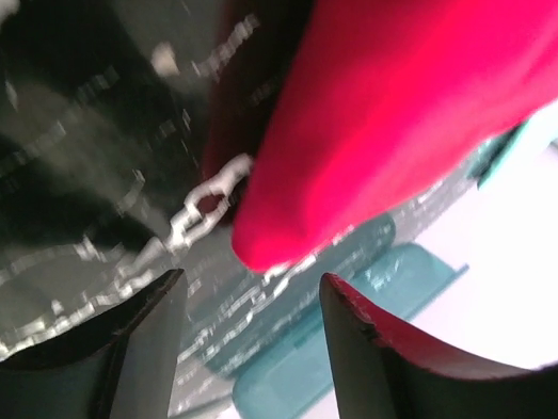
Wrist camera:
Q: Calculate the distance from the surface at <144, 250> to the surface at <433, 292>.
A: 431 mm
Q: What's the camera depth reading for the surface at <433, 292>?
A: 491 mm
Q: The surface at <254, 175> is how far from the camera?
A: 135 mm
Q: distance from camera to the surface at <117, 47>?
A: 76 mm
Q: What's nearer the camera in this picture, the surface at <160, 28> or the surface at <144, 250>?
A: the surface at <160, 28>
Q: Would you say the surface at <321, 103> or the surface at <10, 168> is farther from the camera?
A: the surface at <321, 103>
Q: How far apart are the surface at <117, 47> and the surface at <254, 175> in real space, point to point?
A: 66 mm
